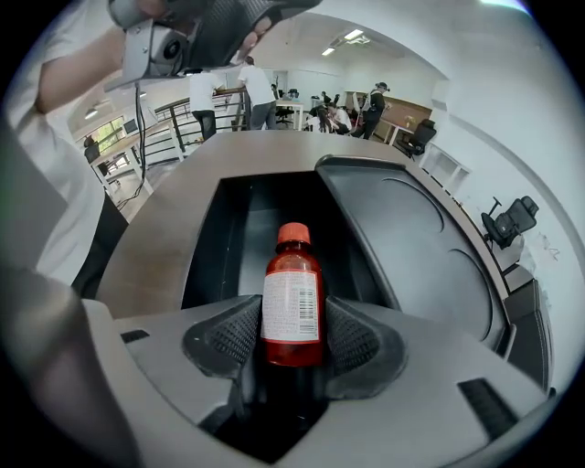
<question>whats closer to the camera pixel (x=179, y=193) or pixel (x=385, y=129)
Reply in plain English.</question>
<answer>Measured from the camera, the closer of pixel (x=179, y=193) and pixel (x=385, y=129) is pixel (x=179, y=193).</answer>
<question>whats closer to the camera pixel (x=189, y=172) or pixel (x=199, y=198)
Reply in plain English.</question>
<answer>Measured from the camera, the closer of pixel (x=189, y=172) and pixel (x=199, y=198) is pixel (x=199, y=198).</answer>
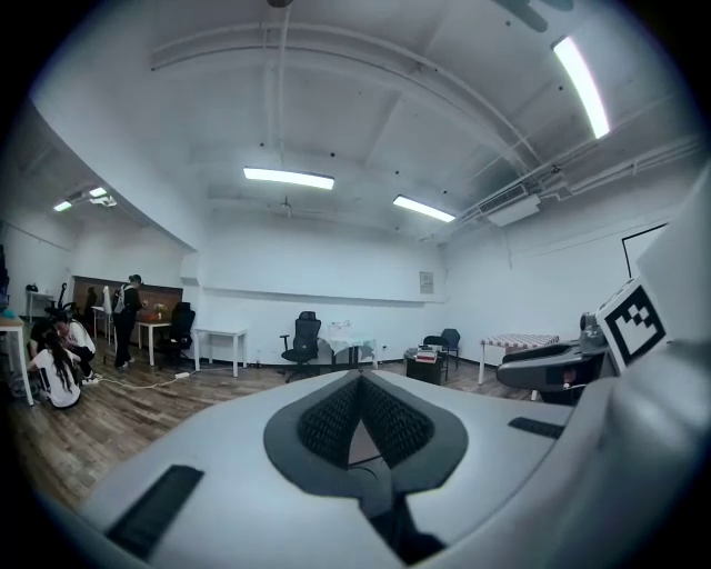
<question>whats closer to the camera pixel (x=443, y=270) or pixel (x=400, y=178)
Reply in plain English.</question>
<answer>Measured from the camera, the closer of pixel (x=443, y=270) and pixel (x=400, y=178) is pixel (x=400, y=178).</answer>
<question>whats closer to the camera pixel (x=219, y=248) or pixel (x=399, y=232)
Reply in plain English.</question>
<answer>Measured from the camera, the closer of pixel (x=219, y=248) and pixel (x=399, y=232) is pixel (x=219, y=248).</answer>
